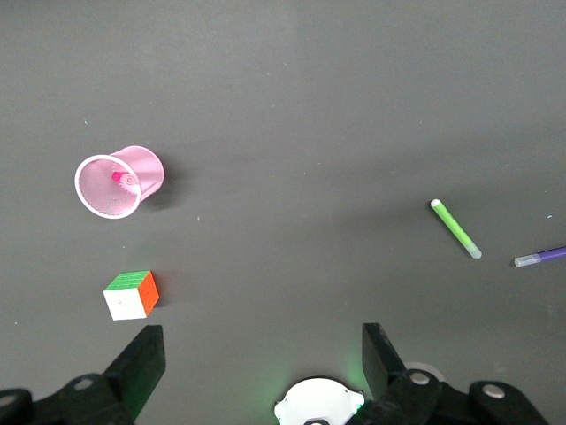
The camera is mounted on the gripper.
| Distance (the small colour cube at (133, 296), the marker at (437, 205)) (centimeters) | 51.7 |
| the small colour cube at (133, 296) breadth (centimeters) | 8.4 |
